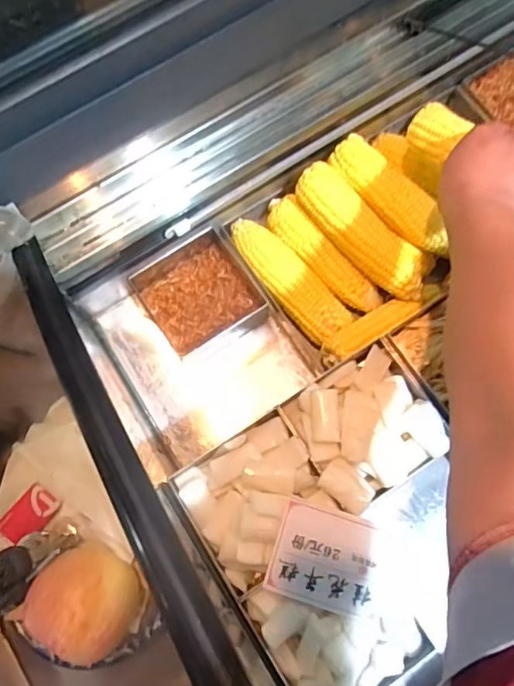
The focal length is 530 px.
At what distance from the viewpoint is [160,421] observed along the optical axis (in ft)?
2.12

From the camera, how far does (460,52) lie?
65.1 cm

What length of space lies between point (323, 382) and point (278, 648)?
9.11 inches

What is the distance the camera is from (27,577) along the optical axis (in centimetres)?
42.3

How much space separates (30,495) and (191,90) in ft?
1.37

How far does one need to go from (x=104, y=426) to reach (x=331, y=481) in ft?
0.70

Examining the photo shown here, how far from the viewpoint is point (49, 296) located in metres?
0.46

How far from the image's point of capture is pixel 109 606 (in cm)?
39.9

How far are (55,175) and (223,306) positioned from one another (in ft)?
0.80

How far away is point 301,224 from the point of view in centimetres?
65.0

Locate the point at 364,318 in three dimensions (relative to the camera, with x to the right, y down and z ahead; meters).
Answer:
(0.124, -0.028, 0.612)

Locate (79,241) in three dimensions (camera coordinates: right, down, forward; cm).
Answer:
(-19.0, -10.9, 57.1)

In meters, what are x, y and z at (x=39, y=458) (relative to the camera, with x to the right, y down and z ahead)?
(-0.184, 0.098, 0.451)

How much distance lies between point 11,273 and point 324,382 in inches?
11.96

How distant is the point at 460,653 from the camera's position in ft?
0.66

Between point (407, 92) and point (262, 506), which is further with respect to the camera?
point (407, 92)

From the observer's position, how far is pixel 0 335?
18.35 inches

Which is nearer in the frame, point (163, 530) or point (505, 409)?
point (505, 409)

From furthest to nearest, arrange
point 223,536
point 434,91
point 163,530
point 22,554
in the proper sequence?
1. point 434,91
2. point 223,536
3. point 22,554
4. point 163,530

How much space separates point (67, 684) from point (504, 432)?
19.05 inches

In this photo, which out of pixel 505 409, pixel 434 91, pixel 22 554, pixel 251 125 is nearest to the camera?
pixel 505 409

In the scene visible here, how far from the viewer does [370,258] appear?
596 mm
